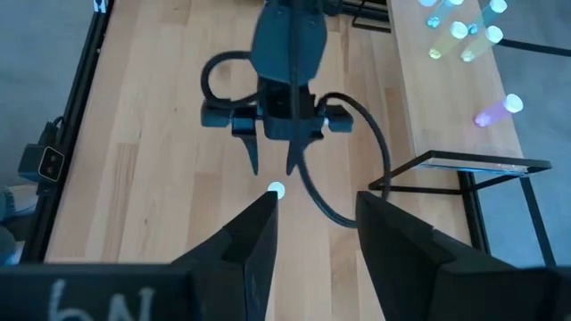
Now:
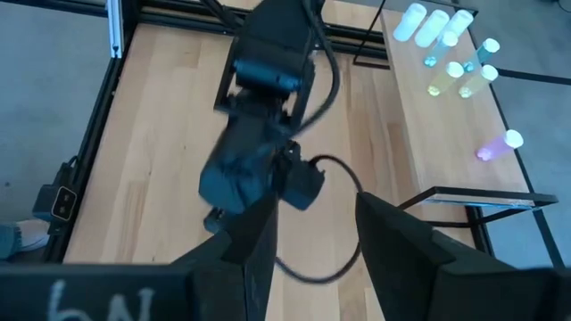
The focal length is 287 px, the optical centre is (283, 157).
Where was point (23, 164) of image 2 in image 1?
[10, 129]
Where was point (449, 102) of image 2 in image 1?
[450, 65]
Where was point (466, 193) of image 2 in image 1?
[461, 158]
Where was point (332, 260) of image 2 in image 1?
[325, 220]
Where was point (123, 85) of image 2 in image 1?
[109, 42]
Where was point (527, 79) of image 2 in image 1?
[529, 50]
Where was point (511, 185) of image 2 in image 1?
[506, 150]
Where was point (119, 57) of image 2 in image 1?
[103, 12]
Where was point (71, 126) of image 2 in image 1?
[59, 90]
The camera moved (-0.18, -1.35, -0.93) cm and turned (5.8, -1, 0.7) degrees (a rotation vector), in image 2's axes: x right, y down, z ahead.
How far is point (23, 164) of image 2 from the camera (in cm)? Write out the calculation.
Match in image 1: (10, 129)
Lens distortion: small
Corrected for the turn = (10, 129) rotated by (-5.8, 1, -0.7) degrees = (20, 162)
Shift in x = 20 - 23 = -3 px, too small to triangulate
Depth by eye ≈ 123.6 cm
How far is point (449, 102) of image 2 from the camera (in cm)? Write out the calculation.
Match in image 1: (450, 65)
Lens distortion: small
Corrected for the turn = (450, 65) rotated by (-5.8, 1, -0.7) degrees = (451, 93)
Shift in y = 93 - 102 = -9 px, too small to triangulate
Depth by eye ≈ 50.3 cm
